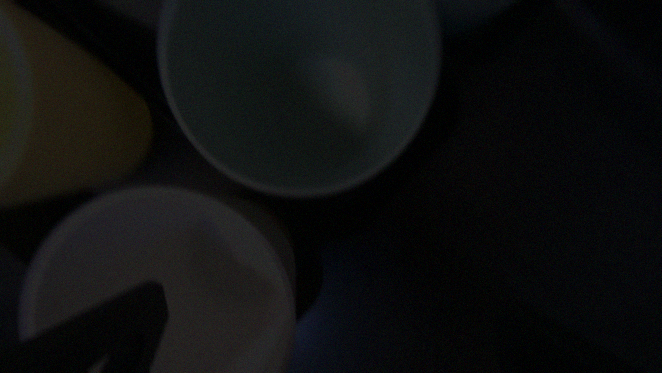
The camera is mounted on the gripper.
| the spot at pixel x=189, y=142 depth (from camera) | 0.17 meters |
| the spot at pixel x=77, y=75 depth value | 0.11 meters |
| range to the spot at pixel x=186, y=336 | 0.14 meters |
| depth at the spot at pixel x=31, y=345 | 0.06 meters |
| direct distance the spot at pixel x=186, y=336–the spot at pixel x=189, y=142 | 0.09 meters |
